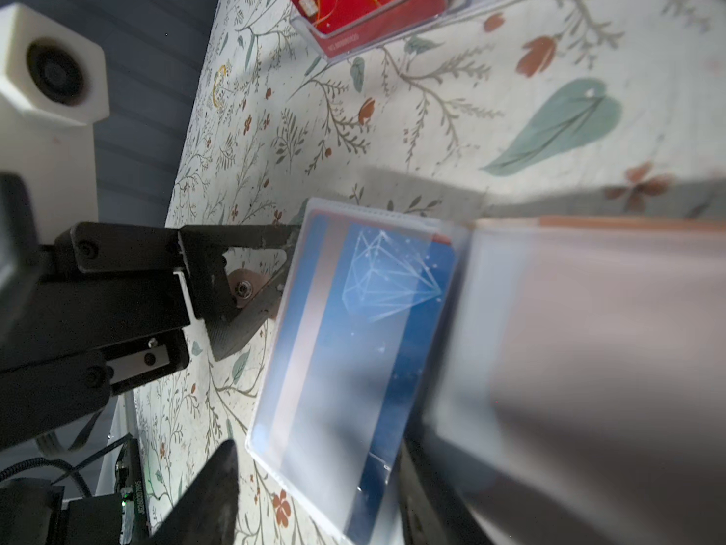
Determine whether the spot at (232,529) is positioned farther from the camera than the spot at (251,34). Write 1 for yes and 0 for no.
0
Please determine how far apart the spot at (663,40) and the spot at (494,473) are. I need it in inches.
Around 4 inches
Check which of the spot at (269,193) and the spot at (663,40) is farther from the camera.
The spot at (269,193)
